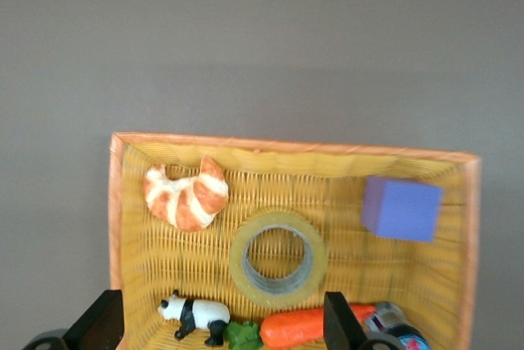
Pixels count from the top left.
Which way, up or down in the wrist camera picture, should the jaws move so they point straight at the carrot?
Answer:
down
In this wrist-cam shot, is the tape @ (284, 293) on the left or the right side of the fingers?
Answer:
right
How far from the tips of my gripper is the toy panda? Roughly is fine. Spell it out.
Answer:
eleven inches
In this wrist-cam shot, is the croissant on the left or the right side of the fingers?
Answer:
left
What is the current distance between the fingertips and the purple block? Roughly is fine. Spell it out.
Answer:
eleven inches
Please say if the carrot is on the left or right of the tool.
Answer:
right
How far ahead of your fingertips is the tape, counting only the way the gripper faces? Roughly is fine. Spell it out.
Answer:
nine inches
